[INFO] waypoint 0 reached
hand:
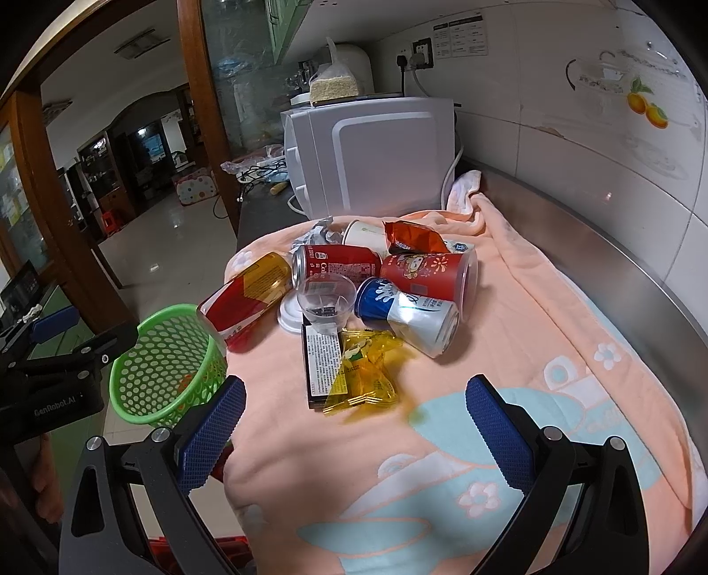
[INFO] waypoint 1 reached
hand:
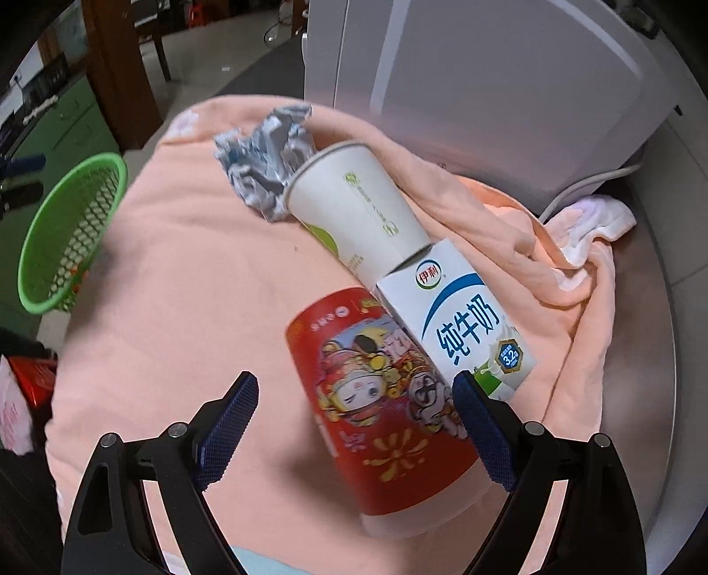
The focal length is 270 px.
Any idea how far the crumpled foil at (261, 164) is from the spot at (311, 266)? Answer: 0.083 m
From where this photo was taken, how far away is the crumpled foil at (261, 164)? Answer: 0.168 m
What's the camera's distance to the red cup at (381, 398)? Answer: 0.104 m
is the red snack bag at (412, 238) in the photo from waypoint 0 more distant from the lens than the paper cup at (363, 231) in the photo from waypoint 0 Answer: No
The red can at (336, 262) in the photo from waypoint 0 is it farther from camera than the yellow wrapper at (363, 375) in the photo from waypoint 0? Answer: Yes
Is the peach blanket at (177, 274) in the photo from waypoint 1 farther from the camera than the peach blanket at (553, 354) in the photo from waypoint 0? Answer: No
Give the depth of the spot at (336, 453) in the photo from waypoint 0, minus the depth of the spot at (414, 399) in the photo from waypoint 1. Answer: 0.123 m
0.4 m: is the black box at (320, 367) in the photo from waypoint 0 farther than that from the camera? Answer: No
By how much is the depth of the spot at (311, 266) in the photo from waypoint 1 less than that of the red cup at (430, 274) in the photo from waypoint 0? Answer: 0.112 m
